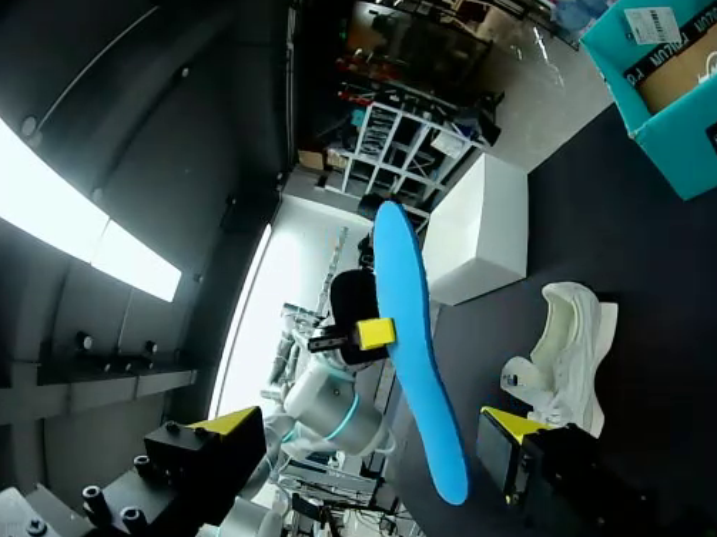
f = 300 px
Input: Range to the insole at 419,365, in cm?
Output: 21.4cm.
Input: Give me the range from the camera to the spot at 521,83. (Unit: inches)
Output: 97.4in.
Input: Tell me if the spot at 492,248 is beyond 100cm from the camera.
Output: Nope.
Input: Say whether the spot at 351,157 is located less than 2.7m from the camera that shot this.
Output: Nope.
